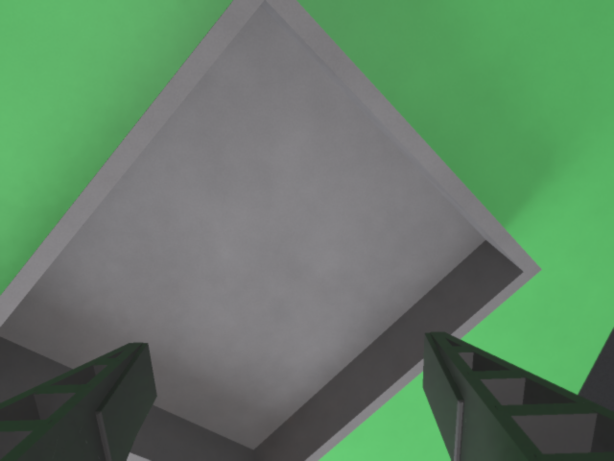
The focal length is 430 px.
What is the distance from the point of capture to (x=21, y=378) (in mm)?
218

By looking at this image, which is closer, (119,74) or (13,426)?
(13,426)

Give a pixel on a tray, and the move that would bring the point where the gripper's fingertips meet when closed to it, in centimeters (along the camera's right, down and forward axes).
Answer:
(261, 252), offset (-1.9, -2.7, 11.0)

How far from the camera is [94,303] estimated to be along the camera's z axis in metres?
0.23

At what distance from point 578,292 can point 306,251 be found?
199 mm

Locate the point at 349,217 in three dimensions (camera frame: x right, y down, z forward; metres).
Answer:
(0.023, -0.007, 0.233)

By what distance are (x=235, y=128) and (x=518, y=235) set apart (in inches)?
7.19

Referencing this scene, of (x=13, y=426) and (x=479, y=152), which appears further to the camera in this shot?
(x=479, y=152)

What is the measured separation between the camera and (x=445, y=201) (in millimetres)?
239

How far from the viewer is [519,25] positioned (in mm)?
206

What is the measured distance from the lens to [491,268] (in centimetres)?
24.1

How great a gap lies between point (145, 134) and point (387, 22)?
0.12 metres

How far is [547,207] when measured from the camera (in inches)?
10.16

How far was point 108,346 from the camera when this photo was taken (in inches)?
9.52

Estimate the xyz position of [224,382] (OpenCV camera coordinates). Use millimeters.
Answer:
(-52, 96, 269)

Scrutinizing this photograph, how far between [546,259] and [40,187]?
292mm

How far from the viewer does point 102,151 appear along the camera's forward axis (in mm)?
198

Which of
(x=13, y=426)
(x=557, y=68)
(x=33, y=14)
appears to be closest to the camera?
(x=13, y=426)
